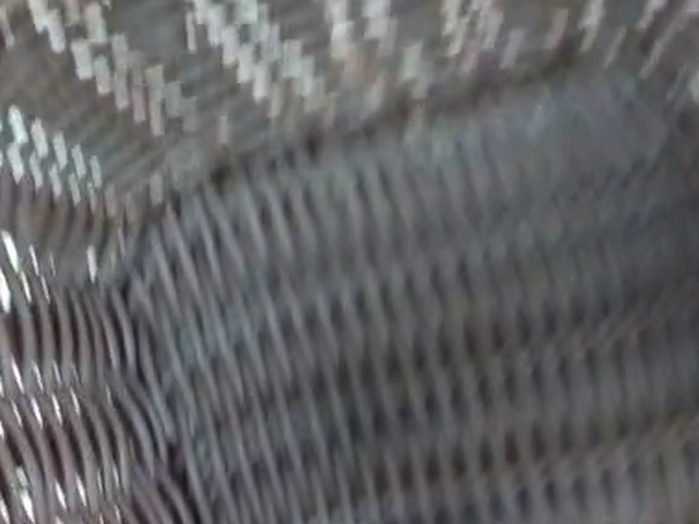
The depth of the surface at (681, 126) is 240 mm.
The z-distance from the camera to the surface at (359, 121) is 243 mm.
In camera coordinates, the surface at (588, 495) has a depth of 238 mm.
The depth of the surface at (52, 426) is 214 mm.
The range from the camera to the surface at (87, 191) is 233 mm.
The distance from the camera to the surface at (289, 171) is 246 mm.
From the surface at (588, 495) to the surface at (80, 202) it is 122 mm.
The z-distance from the camera to the surface at (80, 202) is 233 mm.
